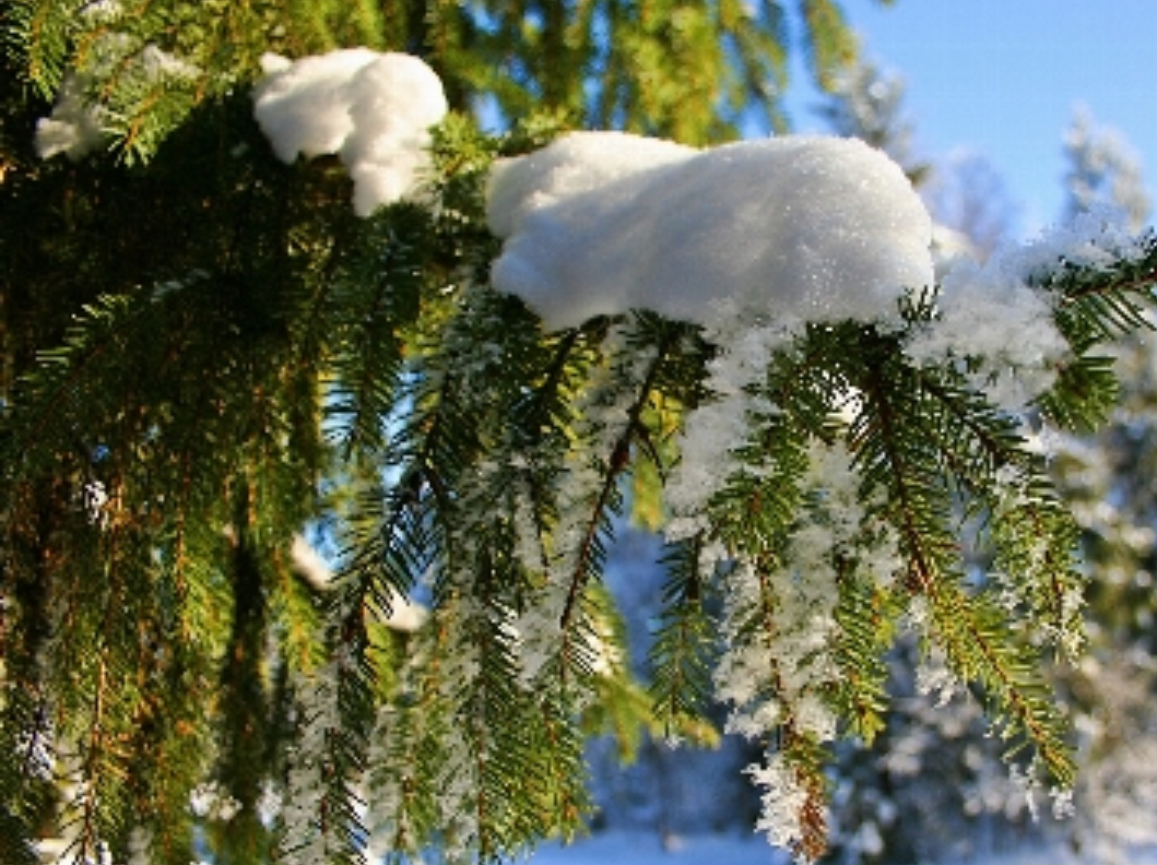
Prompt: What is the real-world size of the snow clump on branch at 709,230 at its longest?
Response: Approx. 20.7 centimetres

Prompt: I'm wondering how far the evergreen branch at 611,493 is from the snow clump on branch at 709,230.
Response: Approx. 13.1 centimetres

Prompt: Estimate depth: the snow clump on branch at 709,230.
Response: Approx. 61.2 centimetres

